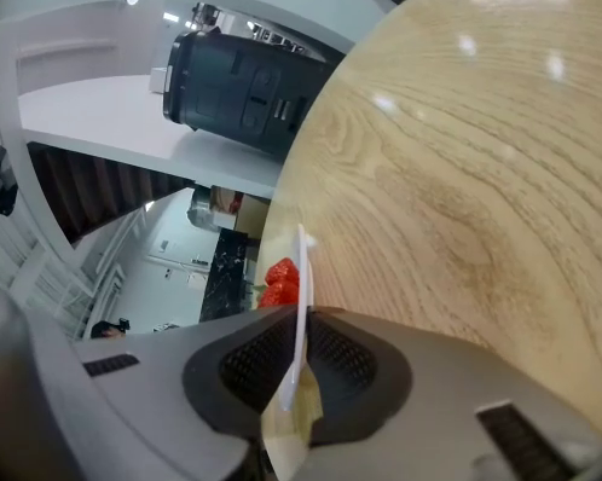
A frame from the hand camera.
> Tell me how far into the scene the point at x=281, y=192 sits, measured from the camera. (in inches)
Roughly 14.3 inches from the viewpoint.
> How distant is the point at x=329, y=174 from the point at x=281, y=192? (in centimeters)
Approximately 19.5 centimeters.
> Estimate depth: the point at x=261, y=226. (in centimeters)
The depth is 111.7 centimeters.
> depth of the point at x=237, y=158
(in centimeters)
It's roughly 102.5 centimeters from the lens.
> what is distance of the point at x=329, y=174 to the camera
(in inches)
7.2 inches or so.
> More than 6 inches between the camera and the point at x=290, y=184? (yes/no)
Yes
